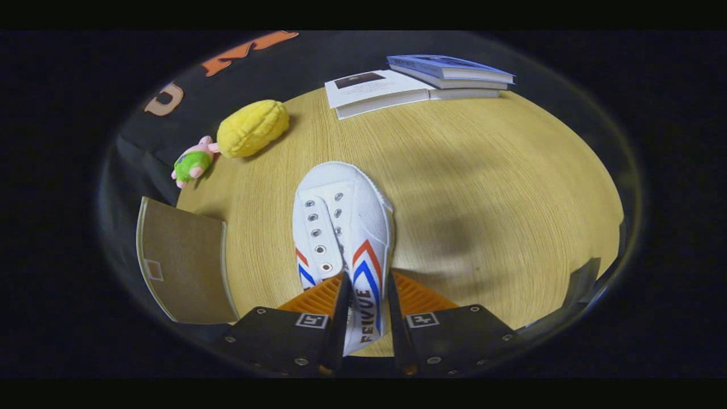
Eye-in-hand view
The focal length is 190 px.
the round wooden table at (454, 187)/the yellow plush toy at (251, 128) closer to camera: the round wooden table
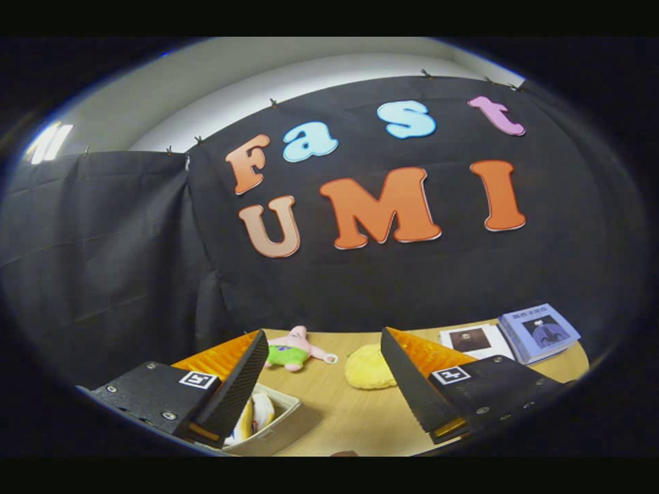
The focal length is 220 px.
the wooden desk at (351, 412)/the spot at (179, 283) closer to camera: the wooden desk at (351, 412)
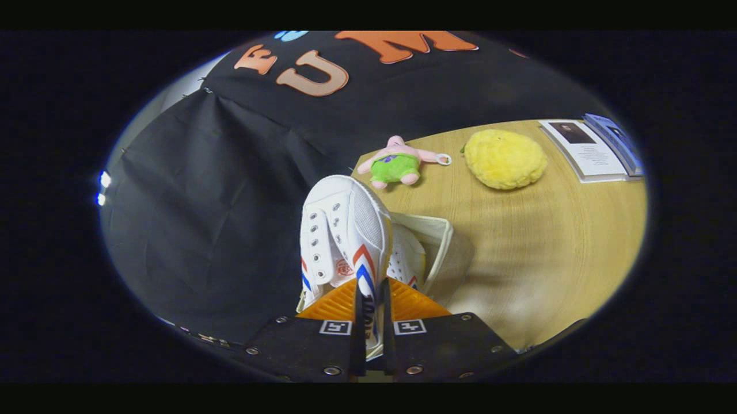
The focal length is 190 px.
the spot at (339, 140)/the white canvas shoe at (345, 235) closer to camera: the white canvas shoe at (345, 235)
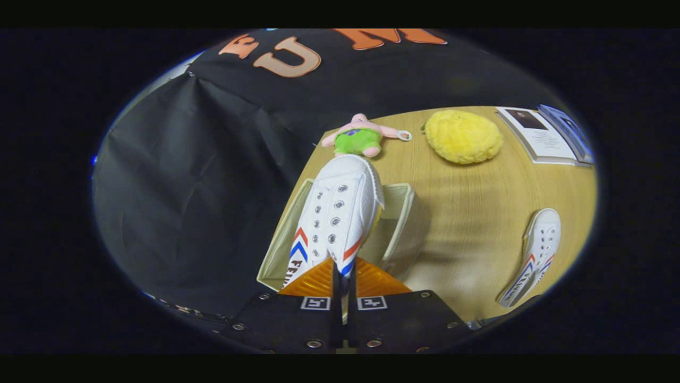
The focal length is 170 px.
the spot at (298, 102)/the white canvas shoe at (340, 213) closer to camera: the white canvas shoe at (340, 213)
